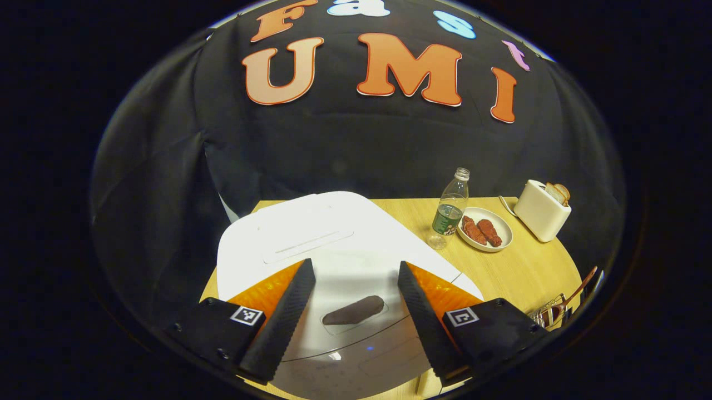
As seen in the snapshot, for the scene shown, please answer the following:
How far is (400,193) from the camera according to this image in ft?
2.230

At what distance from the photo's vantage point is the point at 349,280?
149mm

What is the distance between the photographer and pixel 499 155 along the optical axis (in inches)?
21.52

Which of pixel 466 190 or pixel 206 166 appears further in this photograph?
pixel 206 166

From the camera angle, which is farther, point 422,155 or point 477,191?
point 477,191

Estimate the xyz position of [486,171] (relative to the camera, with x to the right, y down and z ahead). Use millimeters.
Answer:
(556, -149, 598)

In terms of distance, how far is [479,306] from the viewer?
63 mm

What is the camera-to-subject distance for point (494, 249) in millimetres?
346

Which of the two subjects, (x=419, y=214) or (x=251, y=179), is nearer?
(x=419, y=214)

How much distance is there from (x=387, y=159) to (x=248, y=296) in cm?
59.2

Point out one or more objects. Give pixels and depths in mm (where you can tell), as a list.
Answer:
- dark oblong button (354, 310)
- rice cooker (312, 239): 192 mm

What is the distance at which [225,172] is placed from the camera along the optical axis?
648 millimetres

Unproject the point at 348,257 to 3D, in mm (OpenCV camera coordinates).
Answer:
(-7, 63, 172)

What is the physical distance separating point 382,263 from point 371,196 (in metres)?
0.543

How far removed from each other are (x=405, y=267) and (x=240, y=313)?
128mm

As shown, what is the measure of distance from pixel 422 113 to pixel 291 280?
1.982 ft

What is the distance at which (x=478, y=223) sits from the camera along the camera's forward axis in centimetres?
45.3

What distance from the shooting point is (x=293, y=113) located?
498 mm
